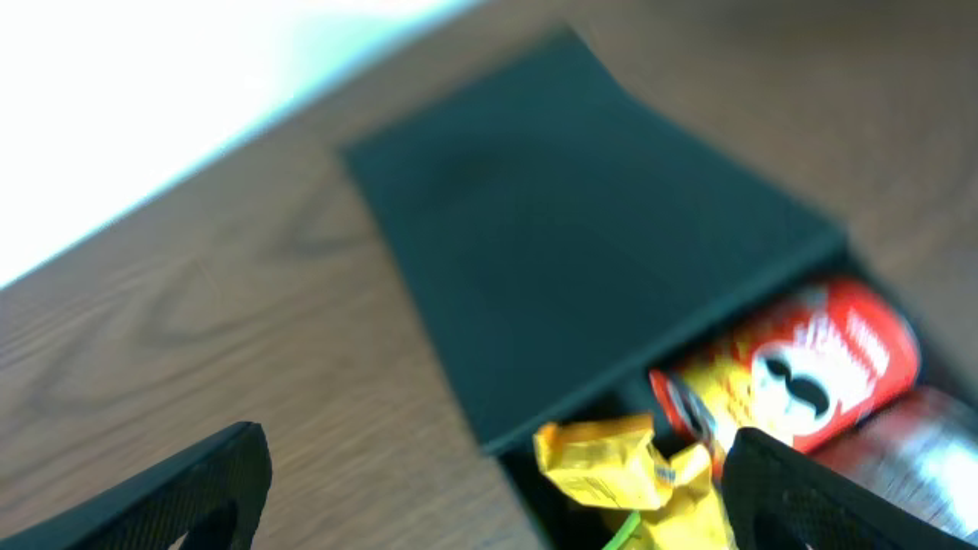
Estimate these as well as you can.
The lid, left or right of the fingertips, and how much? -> right: 2.1 in
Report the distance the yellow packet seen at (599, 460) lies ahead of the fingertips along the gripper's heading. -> 3.7 in
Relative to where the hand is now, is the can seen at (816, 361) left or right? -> right
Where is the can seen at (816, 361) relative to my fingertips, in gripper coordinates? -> right: 5.9 in, down: 2.5 in, forward: 4.5 in
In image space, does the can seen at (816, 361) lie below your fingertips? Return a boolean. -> false
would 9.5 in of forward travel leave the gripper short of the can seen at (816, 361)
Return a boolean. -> false
